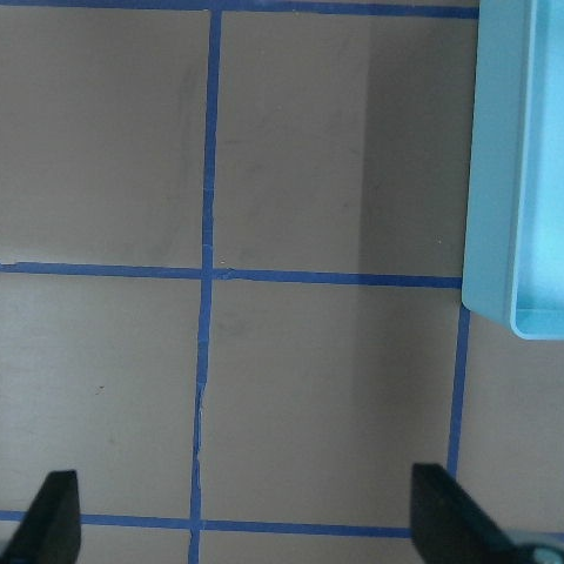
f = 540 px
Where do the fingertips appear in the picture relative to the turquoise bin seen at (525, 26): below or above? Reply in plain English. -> The fingertips appear below the turquoise bin seen at (525, 26) in the picture.
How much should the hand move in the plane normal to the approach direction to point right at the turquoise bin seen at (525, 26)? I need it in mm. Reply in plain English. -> The in-plane displacement from the gripper axis to the turquoise bin seen at (525, 26) amounts to 225 millimeters to the right and 223 millimeters up.
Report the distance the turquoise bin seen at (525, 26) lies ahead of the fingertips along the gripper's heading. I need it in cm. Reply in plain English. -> In the pointing direction, the distance still to close between the jaws and the turquoise bin seen at (525, 26) is 25.5 centimeters.
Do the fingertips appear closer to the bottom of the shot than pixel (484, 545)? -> No.
